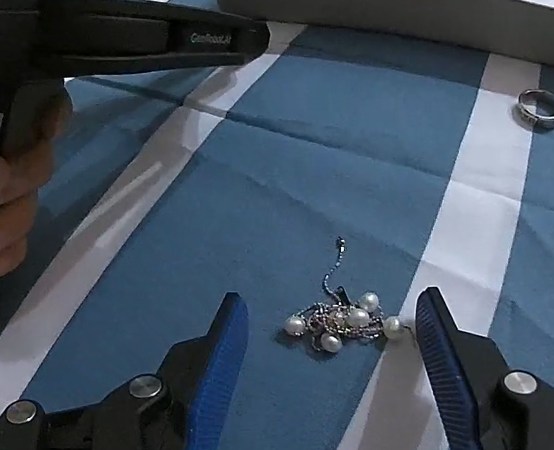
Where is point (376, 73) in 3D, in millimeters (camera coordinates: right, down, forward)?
(46, -71, 194)

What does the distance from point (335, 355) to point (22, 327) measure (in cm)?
11.9

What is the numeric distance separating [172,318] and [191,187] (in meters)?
0.055

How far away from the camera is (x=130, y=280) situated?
152 mm

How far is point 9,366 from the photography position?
138 mm

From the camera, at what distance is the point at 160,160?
0.185 m

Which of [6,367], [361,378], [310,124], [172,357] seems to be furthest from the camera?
[310,124]

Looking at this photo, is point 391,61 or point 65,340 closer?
point 65,340

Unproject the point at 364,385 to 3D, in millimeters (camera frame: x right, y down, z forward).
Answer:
(24, 46, 116)

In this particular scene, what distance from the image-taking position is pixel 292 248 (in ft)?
0.482

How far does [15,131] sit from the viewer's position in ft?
0.404

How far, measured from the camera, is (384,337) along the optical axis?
0.123m

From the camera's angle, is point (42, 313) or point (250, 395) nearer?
point (250, 395)

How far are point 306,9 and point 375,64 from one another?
0.192 ft

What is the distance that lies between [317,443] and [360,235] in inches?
2.73

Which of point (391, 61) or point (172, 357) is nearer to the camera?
point (172, 357)

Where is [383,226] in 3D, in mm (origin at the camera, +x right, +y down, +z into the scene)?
(36, 1, 145)

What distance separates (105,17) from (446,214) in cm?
12.4

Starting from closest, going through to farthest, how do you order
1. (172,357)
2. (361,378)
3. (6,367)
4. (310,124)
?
1. (172,357)
2. (361,378)
3. (6,367)
4. (310,124)

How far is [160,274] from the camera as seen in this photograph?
0.495 feet

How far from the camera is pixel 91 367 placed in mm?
134

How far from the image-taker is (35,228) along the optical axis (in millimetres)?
177

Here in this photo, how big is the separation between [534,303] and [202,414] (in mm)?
101
